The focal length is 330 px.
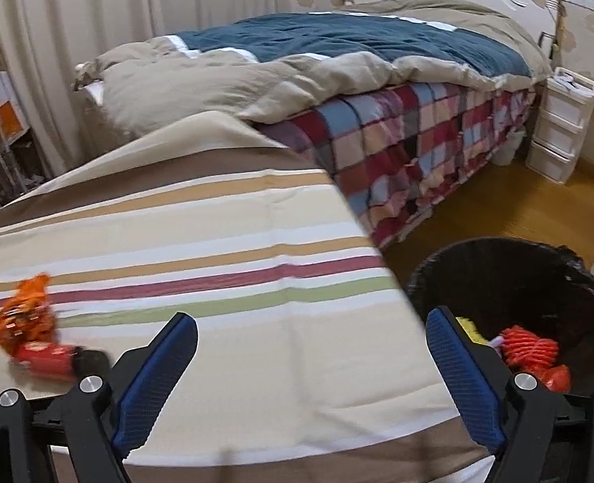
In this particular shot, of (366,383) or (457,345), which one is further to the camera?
(366,383)

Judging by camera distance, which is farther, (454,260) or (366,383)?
(454,260)

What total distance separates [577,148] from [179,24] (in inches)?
94.68

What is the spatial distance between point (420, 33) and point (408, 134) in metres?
0.659

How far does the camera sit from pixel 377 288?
0.668ft

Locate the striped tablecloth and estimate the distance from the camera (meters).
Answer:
(177,242), 0.249 meters

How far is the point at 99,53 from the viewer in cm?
139.1

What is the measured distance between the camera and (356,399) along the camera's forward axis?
151 millimetres

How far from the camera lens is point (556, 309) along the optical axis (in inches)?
11.98

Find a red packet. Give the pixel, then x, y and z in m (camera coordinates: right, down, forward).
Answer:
(46,358), at (-0.152, 0.072, 0.148)

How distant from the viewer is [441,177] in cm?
83.6

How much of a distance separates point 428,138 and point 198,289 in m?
0.674

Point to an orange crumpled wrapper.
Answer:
(24,314)

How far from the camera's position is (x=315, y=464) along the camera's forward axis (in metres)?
0.128

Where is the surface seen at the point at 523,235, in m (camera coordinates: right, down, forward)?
(0.914, -0.014, 1.113)

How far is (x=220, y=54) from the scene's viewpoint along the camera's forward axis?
0.580 m

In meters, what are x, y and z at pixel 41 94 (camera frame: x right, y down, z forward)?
(-1.407, -0.774, 1.267)

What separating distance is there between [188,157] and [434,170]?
0.674 meters

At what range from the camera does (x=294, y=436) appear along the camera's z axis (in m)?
0.140

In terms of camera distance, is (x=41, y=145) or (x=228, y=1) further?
(x=228, y=1)
